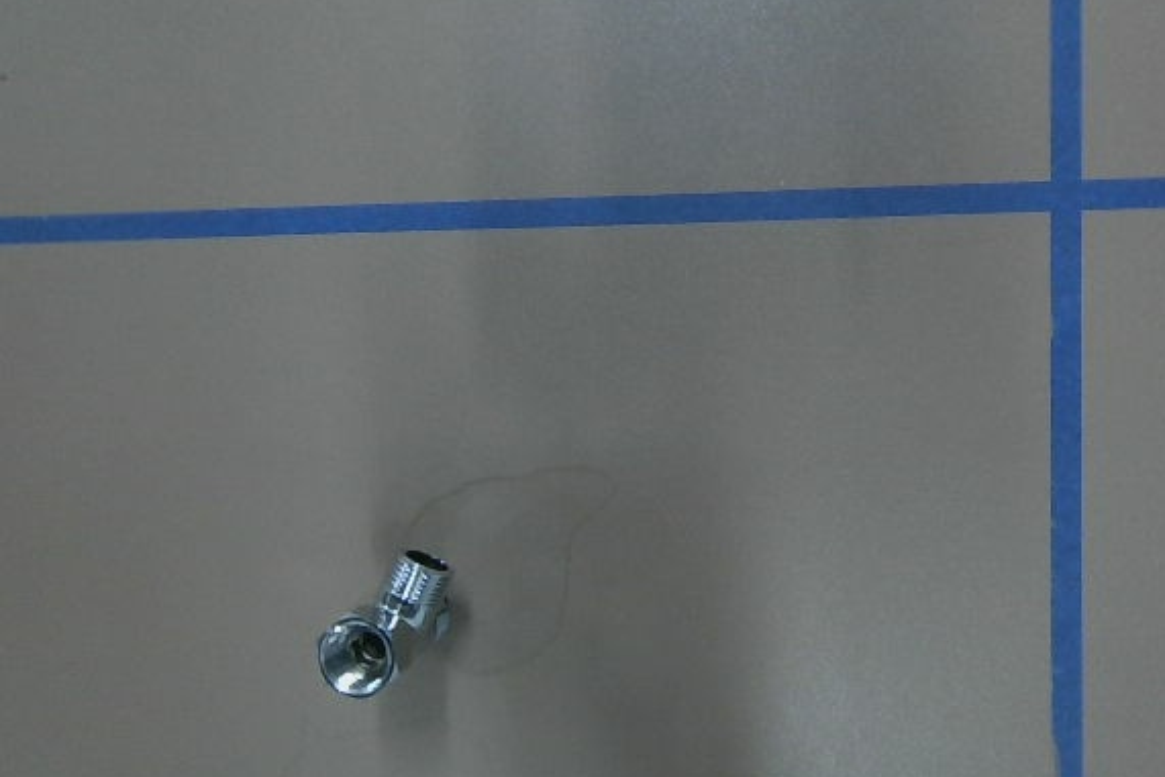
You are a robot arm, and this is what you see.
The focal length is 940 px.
the chrome pipe fitting how wide Answer: Around 0.022 m
What's the overall length of the chrome pipe fitting? Answer: Around 0.050 m
Give the depth of the chrome pipe fitting relative to the camera. Answer: Around 0.301 m
